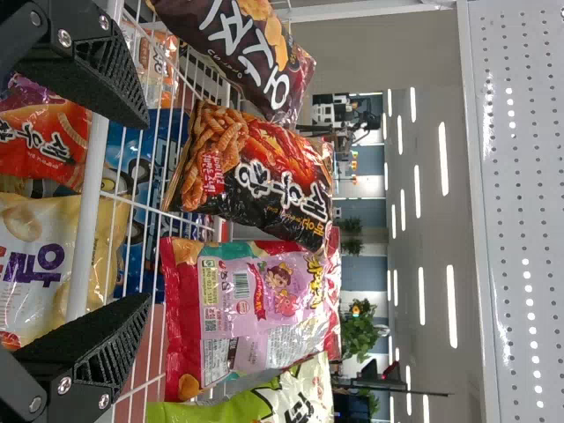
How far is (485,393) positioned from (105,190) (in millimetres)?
507

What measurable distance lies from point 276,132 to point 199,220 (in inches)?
6.22

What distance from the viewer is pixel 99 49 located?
0.363ft

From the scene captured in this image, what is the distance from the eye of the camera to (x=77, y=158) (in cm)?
40.7

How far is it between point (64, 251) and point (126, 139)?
0.162m

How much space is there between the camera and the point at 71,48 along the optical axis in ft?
0.322

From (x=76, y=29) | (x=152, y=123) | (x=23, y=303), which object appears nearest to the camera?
(x=76, y=29)

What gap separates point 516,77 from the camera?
43.8 centimetres

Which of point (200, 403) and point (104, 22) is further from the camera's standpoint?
point (200, 403)

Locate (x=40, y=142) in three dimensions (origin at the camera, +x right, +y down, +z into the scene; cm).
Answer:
(-27.3, -7.5, 38.4)

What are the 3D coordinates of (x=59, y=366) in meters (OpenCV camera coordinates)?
(-0.059, 0.041, 0.090)

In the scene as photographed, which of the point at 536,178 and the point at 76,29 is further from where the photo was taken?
the point at 536,178

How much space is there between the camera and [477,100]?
0.444m

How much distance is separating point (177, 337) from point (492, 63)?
50.7 cm

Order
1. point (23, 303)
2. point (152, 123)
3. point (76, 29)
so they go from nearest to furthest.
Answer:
point (76, 29) → point (23, 303) → point (152, 123)

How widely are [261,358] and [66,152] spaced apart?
12.78 inches

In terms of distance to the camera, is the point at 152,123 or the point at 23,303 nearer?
the point at 23,303

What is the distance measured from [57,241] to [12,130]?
13.0 centimetres

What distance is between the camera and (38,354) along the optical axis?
0.096 meters

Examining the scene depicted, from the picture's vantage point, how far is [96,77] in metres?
0.110

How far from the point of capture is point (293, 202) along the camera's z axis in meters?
0.409

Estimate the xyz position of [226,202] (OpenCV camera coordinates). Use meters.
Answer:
(-0.064, -0.008, 0.371)

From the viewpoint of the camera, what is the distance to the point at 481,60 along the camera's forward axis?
0.452 metres
